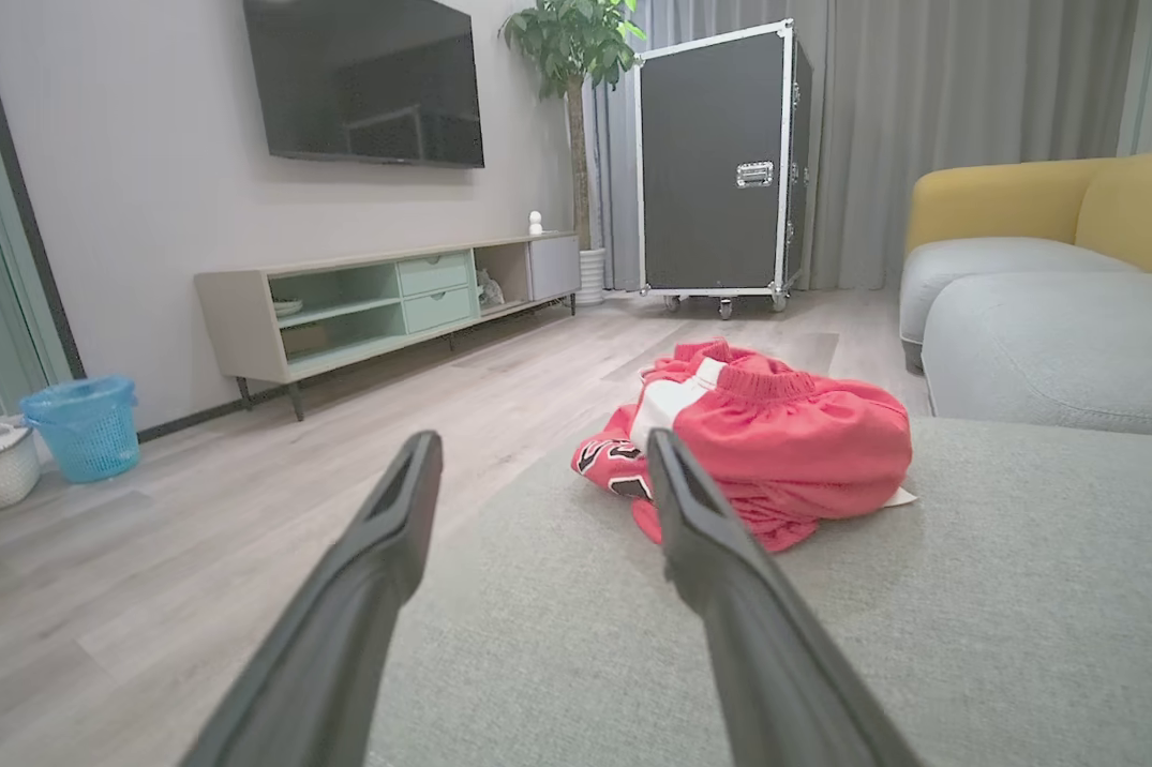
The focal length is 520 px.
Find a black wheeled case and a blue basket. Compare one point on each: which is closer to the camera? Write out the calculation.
Black wheeled case: pixel (718, 163), depth ≈ 254.0 cm
Blue basket: pixel (83, 425), depth ≈ 137.0 cm
Compare the depths: 137.0 < 254.0
Answer: blue basket
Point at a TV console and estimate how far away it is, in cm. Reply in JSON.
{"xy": [391, 301], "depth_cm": 206.0}
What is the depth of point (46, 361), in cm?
150.7
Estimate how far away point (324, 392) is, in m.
2.087
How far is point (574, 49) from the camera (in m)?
3.030
